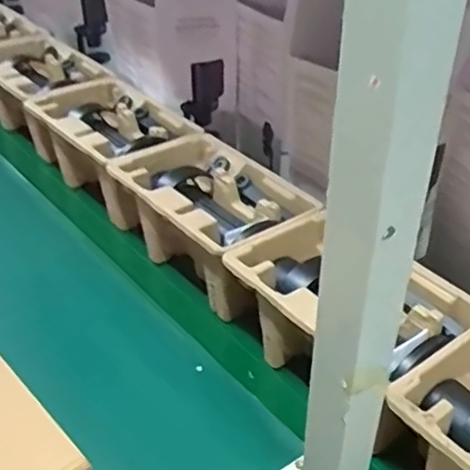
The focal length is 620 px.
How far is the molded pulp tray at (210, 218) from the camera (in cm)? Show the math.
Edges: (109, 167), (318, 208)
True span ≈ 25.4 cm
Span in the image = sqrt((318 - 109)^2 + (208 - 167)^2) = 213 px
Distance = focal length * true span / span in the image = 620 * 25.4 / 213 = 73.9 cm
